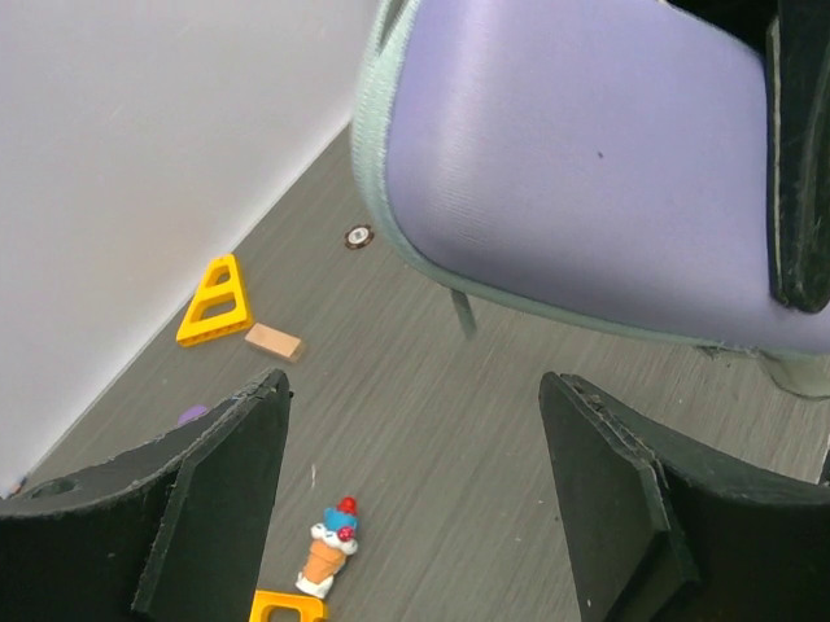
(1) If a marble started at the case at column 614, row 169 and rolled straight toward the right edge of the photo, would it cross the photo's centre line?
Solution: no
(2) Which answer, right or left, is the mistaken side of the gripper where the ice-cream toy at column 328, row 551 sits in the camera view?
Solution: right
